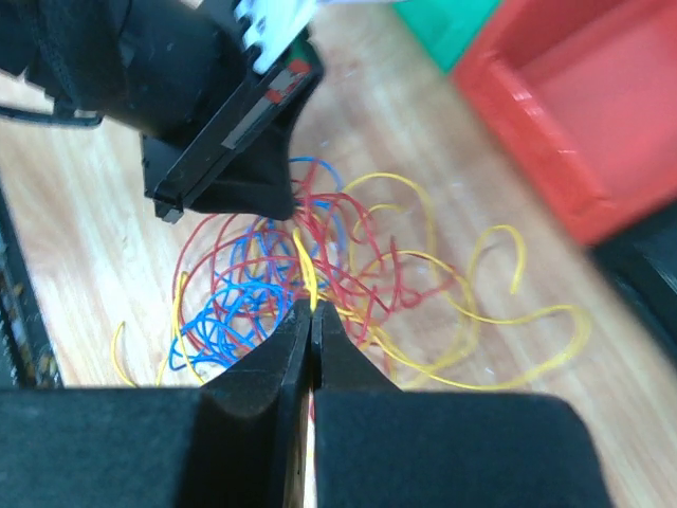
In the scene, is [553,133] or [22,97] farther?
[22,97]

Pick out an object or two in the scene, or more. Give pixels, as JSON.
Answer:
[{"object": "yellow cable", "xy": [307, 264]}]

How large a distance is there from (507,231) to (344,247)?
98 mm

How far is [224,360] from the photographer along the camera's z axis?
0.951ft

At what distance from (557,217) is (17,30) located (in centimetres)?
24.0

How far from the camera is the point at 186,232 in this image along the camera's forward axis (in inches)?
12.19

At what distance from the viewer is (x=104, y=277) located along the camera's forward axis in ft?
1.04

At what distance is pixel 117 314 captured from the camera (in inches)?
12.21

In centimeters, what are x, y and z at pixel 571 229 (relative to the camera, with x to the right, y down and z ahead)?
(11.9, -1.3, 23.1)

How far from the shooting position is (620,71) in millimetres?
266

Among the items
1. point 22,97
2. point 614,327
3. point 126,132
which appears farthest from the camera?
point 22,97

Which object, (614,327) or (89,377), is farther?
(89,377)

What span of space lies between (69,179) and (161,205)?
19.1 centimetres

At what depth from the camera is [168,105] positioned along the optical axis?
0.567 ft

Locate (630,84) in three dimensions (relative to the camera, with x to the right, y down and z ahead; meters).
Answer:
(0.171, -0.099, 0.264)

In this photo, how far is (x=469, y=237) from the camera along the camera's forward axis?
0.891 feet

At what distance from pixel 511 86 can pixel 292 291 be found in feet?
0.56

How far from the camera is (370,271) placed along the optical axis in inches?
11.02
